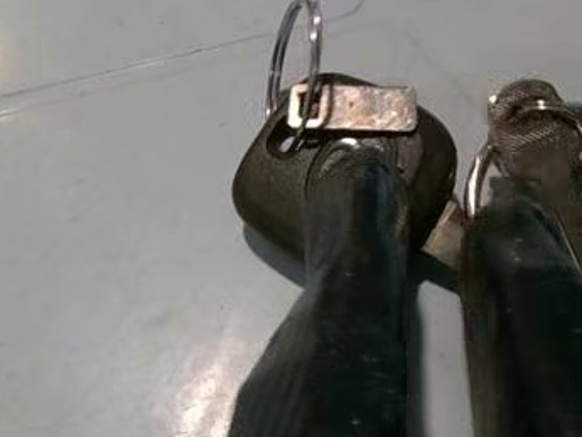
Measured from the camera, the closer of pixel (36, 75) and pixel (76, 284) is pixel (76, 284).
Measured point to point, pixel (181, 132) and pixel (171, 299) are 3.8 centimeters apart.
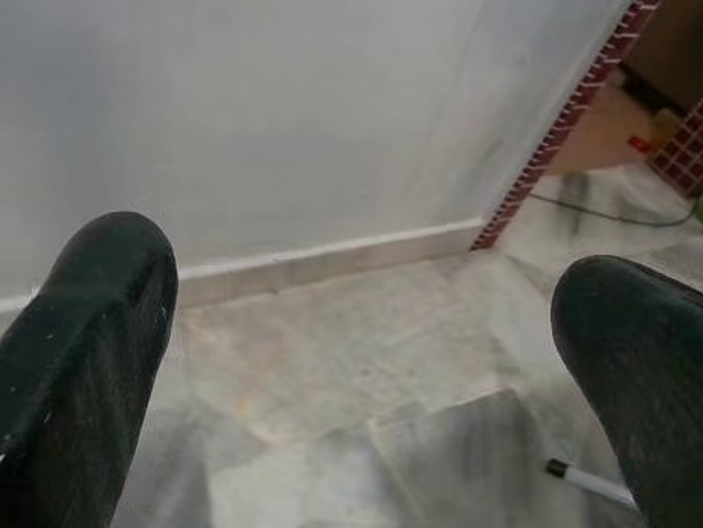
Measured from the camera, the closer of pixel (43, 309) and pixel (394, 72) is pixel (43, 309).
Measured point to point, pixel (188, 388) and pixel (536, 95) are 75.0 centimeters apart.
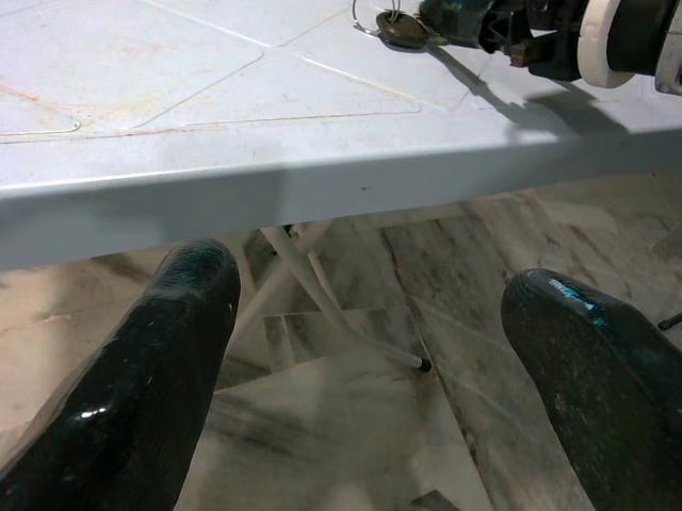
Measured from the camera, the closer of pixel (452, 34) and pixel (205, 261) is pixel (205, 261).
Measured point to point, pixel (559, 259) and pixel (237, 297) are 131.5 centimeters apart.
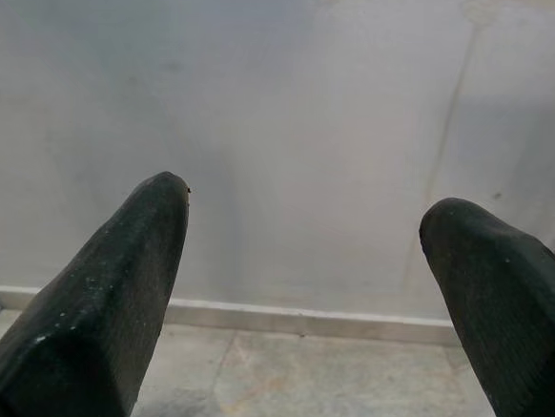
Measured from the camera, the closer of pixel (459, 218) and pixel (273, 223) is pixel (459, 218).
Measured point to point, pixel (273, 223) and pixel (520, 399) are 73.6 centimeters apart.
